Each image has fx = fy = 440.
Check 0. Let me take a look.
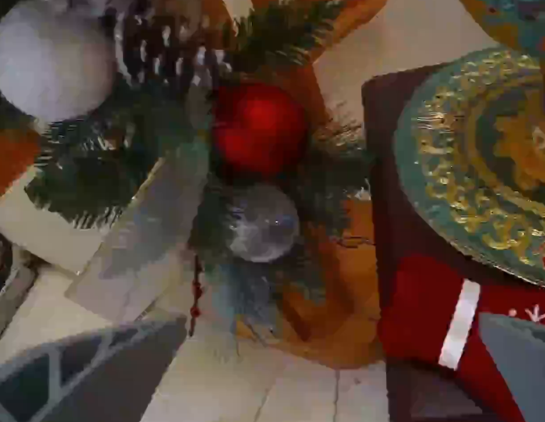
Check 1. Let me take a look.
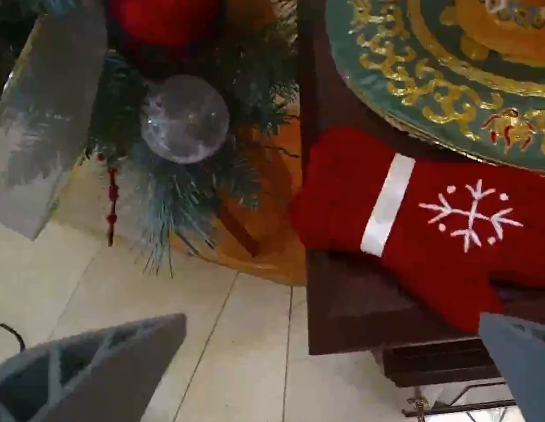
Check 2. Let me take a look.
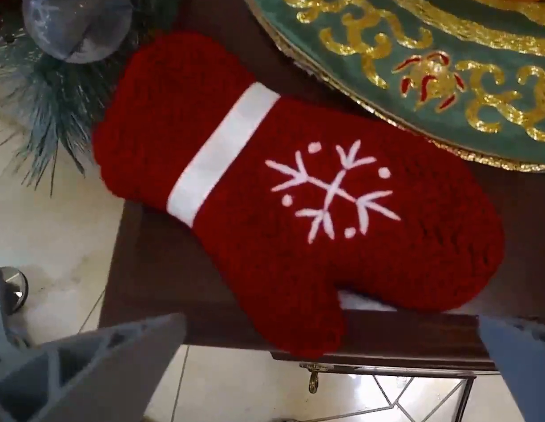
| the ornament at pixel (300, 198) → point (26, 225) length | 100.6 centimeters |
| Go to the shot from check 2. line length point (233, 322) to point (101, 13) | 27.1 centimeters |
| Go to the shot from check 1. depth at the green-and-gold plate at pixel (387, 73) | 23.5 centimeters |
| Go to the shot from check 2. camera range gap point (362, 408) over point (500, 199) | 59.2 centimeters |
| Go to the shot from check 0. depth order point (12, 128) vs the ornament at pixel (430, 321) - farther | Point (12, 128) |
